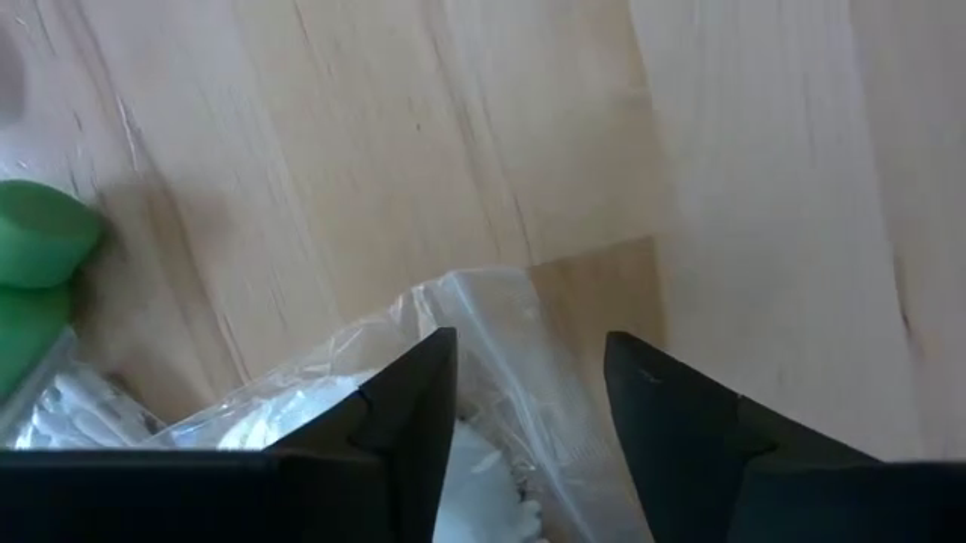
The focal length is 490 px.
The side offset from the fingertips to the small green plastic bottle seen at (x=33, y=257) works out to 12.0 cm left.
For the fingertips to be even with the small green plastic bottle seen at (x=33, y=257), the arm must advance 1.5 cm.
